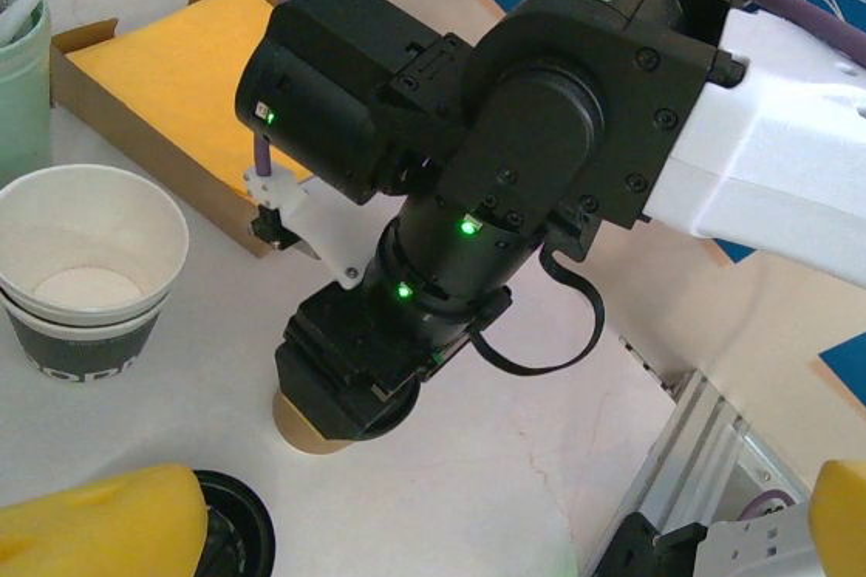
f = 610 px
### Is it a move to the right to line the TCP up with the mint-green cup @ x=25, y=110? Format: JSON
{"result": false}

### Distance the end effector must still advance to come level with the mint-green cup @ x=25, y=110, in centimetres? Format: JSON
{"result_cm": 27.9}

